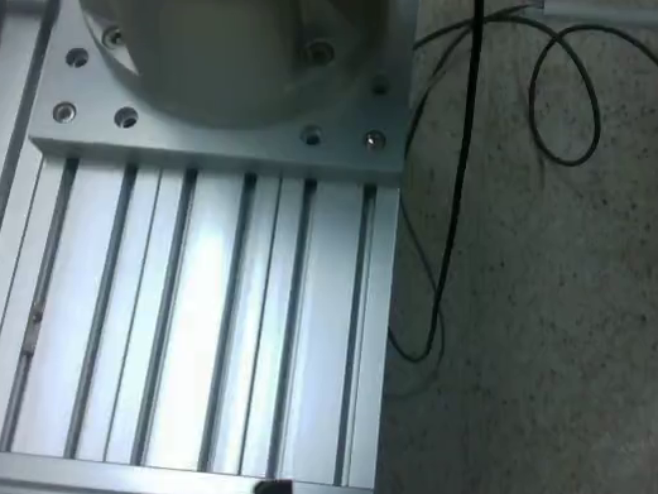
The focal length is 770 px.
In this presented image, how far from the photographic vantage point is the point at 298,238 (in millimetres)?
380

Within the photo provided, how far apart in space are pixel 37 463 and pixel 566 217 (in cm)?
102.3

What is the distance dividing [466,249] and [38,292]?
912 millimetres

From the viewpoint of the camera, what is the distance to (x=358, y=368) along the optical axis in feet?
1.18

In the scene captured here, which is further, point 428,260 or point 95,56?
point 428,260

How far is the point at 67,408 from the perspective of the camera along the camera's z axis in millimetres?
355

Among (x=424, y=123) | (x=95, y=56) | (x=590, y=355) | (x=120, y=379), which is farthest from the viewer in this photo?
(x=424, y=123)

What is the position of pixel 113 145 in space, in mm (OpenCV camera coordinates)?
(-103, -48, 374)

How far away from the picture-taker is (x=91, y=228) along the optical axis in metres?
0.38

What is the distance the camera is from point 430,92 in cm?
129.7

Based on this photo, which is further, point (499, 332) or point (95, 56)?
point (499, 332)

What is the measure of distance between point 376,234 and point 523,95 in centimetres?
99.6

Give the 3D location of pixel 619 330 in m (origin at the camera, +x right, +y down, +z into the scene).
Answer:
(0.442, 0.127, 1.170)

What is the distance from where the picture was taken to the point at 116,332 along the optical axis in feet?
1.20

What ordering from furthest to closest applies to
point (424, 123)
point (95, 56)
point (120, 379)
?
point (424, 123) → point (95, 56) → point (120, 379)

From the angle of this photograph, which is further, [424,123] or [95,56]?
[424,123]

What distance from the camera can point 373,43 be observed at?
37.4 centimetres

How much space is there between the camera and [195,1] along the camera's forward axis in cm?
29.9

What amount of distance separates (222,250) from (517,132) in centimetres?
98.6

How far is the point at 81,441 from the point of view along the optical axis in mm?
354

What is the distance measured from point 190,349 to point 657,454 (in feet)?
3.16

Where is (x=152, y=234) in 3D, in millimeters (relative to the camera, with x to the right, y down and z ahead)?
(-86, -6, 380)

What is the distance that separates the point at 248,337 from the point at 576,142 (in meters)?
1.02
